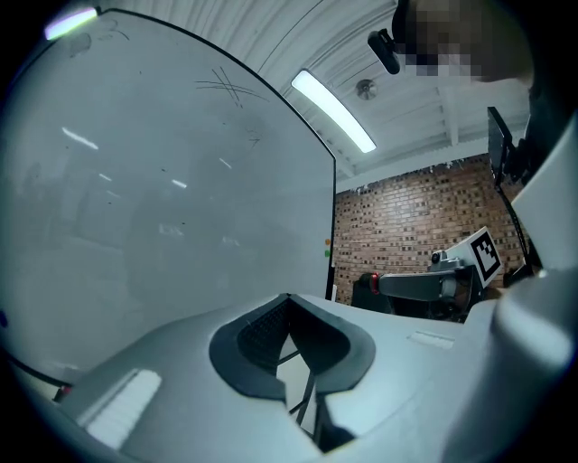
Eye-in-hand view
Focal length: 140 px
Range to point (293, 197)? Use m. No need to be exact.

roughly 0.4 m

Range to point (346, 278)? Use m. No need to be exact.

roughly 2.0 m

Range to point (400, 207)? Use m. No need to be exact.

roughly 1.6 m

Range to point (379, 231)? Use m. No need to be exact.

roughly 1.7 m

Range to point (274, 152)? Use m. No need to be exact.

roughly 0.4 m

Range to point (374, 250)? Use m. No need to be exact.

roughly 1.8 m

I'm wondering how far point (346, 278) is from point (400, 207). Use m. No need to be exact.

roughly 1.3 m

How much distance lies between point (374, 250) and point (274, 152), point to point? Use m. No need to be exact.

roughly 1.9 m

